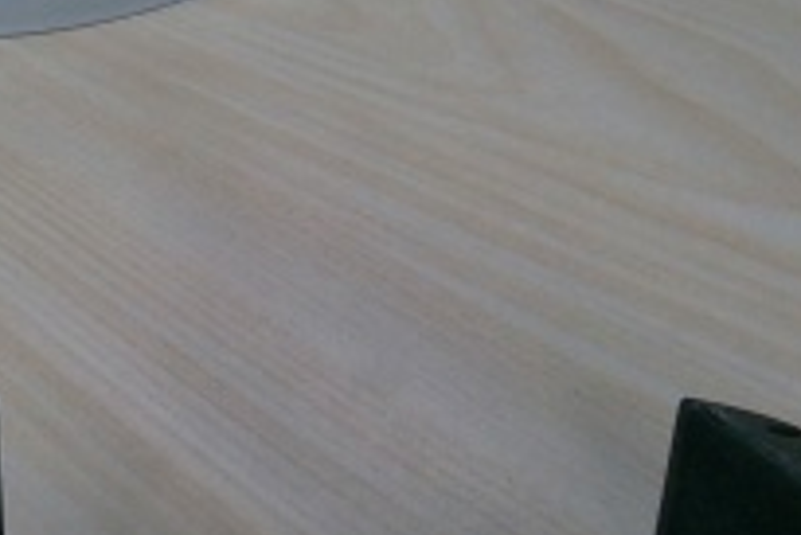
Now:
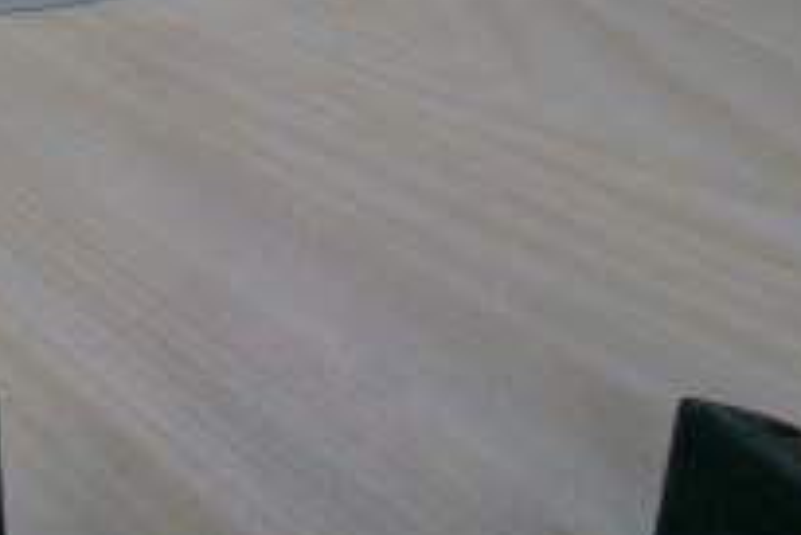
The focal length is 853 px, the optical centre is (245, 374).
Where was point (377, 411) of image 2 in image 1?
[375, 408]
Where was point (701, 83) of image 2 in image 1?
[685, 89]
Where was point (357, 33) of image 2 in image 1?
[353, 48]
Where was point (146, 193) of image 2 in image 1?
[153, 205]
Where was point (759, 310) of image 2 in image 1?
[742, 305]
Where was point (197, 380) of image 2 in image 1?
[203, 382]
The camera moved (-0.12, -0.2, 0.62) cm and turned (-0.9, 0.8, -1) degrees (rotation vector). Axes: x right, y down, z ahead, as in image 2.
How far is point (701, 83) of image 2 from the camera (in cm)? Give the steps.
Same point in image 1: (685, 89)
Lens distortion: small
With the camera's turn undone = (685, 89) rotated by (0.9, -0.8, 1) degrees = (677, 84)
Disparity in x = 677 - 701 = -24 px
Pixels from centre = 677 - 245 = 432 px
Depth = (focal length * move right - pixels from centre * move ahead) / disparity = (853 * (-0.12) - 432 * 0.62) / (-24) = (-102.36 - 267.84) / (-24) = -370.2 / (-24) = 15.4 cm
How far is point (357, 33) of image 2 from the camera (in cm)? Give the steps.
Same point in image 1: (353, 48)
Lens distortion: small
With the camera's turn undone = (353, 48) rotated by (0.9, -0.8, 1) degrees = (347, 35)
Disparity in x = 347 - 357 = -10 px
Pixels from centre = 347 - 245 = 102 px
Depth = (focal length * move right - pixels from centre * move ahead) / disparity = (853 * (-0.12) - 102 * 0.62) / (-10) = (-102.36 - 63.24) / (-10) = -165.6 / (-10) = 16.6 cm
